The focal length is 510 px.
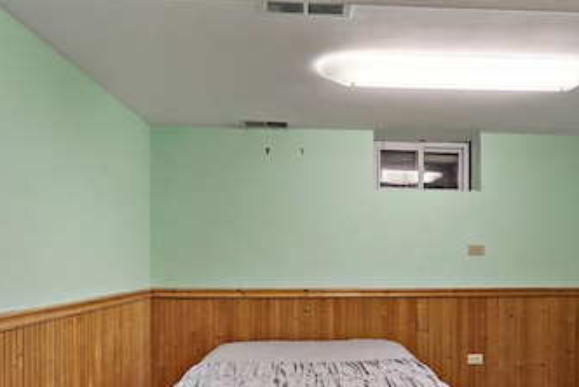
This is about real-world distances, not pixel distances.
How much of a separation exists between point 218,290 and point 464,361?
2123 millimetres

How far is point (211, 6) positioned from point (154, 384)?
3.05 m

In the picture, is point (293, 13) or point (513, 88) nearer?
point (293, 13)

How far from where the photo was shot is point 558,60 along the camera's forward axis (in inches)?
101

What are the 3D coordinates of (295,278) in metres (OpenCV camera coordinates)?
(0.07, 0.71, 4.19)

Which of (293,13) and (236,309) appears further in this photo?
(236,309)

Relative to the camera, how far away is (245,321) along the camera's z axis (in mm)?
4134

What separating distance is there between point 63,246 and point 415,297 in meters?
2.61

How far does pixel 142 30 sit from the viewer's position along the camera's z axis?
2.56 meters

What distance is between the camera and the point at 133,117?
13.2ft

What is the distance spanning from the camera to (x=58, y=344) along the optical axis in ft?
8.99

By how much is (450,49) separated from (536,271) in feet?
7.97

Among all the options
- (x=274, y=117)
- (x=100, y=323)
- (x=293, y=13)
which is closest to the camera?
(x=293, y=13)

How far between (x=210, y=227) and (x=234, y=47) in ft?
6.32

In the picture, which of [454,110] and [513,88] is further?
[454,110]

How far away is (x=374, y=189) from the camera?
423 centimetres

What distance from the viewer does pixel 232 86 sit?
3275 millimetres

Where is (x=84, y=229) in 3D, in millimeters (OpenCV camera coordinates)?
(-1150, 223, 3095)

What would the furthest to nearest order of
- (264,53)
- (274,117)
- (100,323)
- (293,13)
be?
(274,117) > (100,323) > (264,53) > (293,13)

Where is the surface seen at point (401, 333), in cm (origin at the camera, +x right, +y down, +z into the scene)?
(95, 118, 405)

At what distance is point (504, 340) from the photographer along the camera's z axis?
3967mm

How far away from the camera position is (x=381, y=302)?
4091 millimetres

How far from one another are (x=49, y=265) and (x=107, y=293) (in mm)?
746
